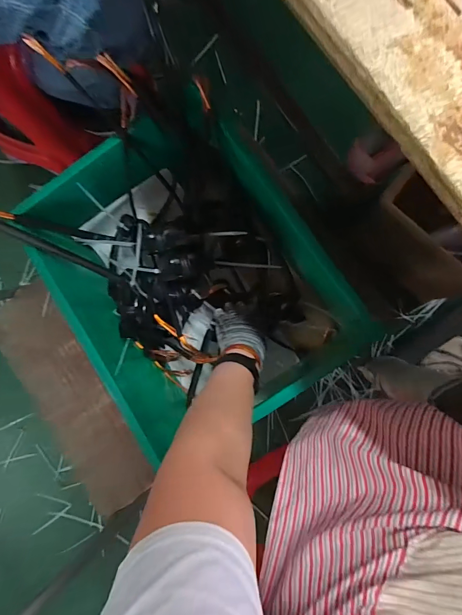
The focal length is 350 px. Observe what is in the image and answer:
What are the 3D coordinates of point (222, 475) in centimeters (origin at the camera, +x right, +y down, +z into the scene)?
(-0.7, 14.2, 29.4)

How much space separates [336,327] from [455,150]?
1.875 feet

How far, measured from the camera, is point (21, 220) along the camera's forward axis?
60.4 cm

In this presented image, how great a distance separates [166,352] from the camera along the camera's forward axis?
75.2cm

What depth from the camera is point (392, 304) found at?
0.863m

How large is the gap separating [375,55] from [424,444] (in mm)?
361

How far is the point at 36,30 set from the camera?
489 mm

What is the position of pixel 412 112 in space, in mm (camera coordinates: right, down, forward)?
(96, -103, 184)

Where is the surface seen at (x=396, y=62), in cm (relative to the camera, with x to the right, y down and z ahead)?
(8.9, -13.1, 18.6)

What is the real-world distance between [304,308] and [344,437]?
316 millimetres

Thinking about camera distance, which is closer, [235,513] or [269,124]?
[235,513]

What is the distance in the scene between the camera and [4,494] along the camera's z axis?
3.175 ft

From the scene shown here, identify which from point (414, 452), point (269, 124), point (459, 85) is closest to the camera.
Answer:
point (459, 85)

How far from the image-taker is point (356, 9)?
0.192 meters

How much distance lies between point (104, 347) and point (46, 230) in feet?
0.801

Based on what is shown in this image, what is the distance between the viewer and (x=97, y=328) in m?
0.619

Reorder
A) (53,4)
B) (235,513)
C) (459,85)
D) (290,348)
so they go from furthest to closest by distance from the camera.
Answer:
(290,348) → (53,4) → (235,513) → (459,85)

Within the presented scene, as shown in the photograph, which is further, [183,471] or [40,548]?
[40,548]

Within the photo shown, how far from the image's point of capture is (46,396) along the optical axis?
33.20 inches

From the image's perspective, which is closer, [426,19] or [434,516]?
[426,19]

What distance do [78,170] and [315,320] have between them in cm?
53.2

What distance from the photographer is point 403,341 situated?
1048 mm

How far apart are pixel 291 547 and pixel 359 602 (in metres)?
0.101
